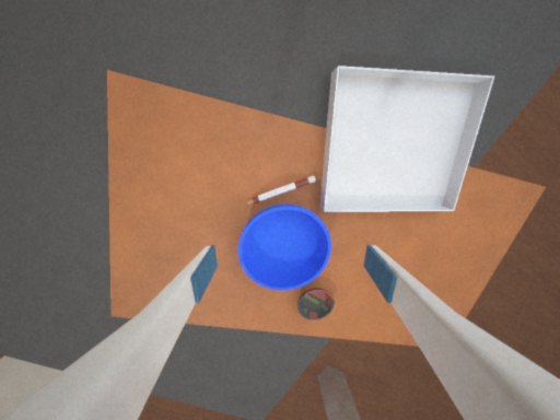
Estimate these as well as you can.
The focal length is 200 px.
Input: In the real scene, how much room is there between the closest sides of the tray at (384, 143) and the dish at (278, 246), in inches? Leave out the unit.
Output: 0.4
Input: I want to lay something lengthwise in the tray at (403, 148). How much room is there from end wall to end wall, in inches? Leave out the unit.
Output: 6.5
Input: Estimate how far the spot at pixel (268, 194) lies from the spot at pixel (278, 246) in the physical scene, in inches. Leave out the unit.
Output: 2.7
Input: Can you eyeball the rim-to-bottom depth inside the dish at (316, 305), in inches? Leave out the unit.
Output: 0.4
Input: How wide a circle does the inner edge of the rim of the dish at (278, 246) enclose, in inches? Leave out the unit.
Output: 3.9
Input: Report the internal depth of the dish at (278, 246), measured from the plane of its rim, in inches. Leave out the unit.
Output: 1.0
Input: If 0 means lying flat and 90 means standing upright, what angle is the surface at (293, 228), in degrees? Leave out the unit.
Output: 0
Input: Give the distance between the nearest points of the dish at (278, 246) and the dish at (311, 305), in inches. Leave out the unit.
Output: 1.2
